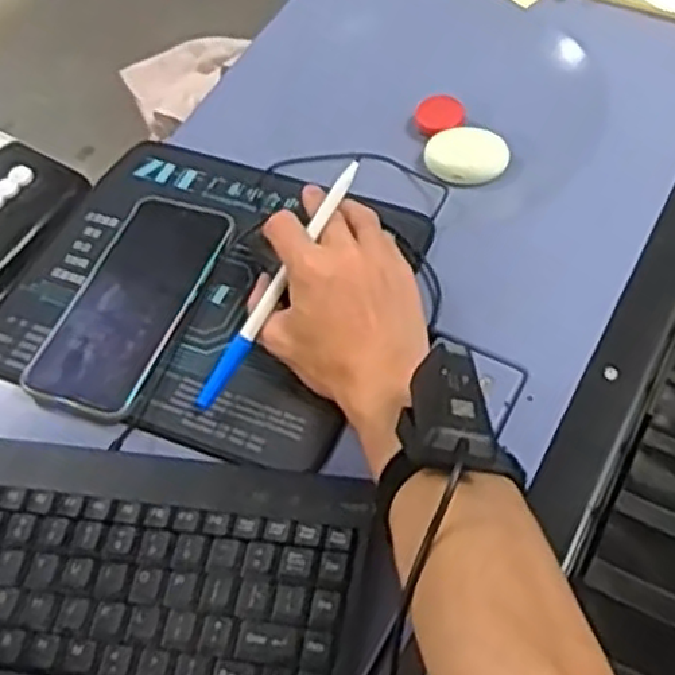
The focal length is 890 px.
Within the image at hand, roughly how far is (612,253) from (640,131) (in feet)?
0.38

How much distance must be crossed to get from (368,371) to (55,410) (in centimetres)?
19.7

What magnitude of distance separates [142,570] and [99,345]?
0.519 feet

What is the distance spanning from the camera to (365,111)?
2.267ft

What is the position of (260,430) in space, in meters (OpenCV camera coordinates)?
(-0.043, 0.053, 0.543)

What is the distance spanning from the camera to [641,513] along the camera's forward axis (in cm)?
48.9

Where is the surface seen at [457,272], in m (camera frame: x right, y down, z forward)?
(0.081, -0.044, 0.584)

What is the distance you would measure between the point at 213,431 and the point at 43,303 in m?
0.16

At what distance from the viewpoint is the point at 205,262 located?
0.60m

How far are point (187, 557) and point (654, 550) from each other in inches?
9.80

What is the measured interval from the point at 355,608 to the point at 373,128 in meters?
0.38

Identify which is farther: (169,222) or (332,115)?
(332,115)

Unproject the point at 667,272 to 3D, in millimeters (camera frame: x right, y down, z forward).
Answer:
(217, -43, 561)

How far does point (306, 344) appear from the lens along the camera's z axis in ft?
1.72

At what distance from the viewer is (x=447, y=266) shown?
588 millimetres

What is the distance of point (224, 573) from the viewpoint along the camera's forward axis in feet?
1.57

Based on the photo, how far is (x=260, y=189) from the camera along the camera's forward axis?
2.087 feet

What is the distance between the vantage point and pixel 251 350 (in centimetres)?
55.2

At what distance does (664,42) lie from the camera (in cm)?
66.3
